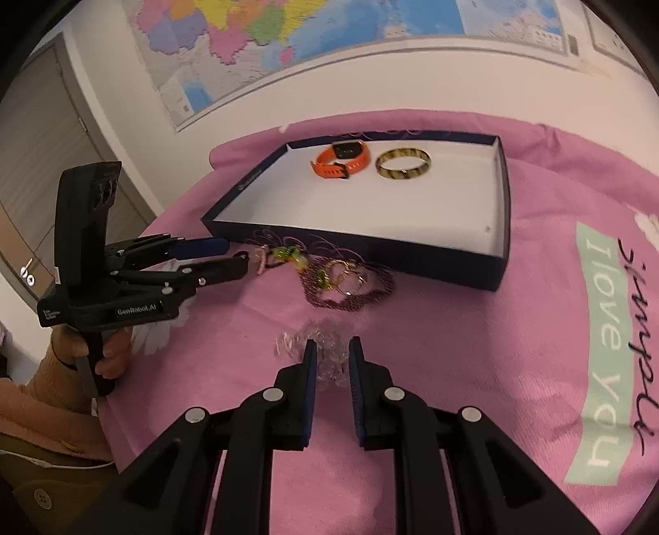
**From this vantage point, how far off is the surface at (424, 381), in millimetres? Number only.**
118

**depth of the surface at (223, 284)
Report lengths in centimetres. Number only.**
21.9

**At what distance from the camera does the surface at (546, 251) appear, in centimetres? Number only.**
13.7

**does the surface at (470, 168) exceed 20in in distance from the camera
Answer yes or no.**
No

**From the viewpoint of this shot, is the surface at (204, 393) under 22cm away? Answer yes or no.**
Yes

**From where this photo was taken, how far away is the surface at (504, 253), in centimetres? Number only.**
11.6

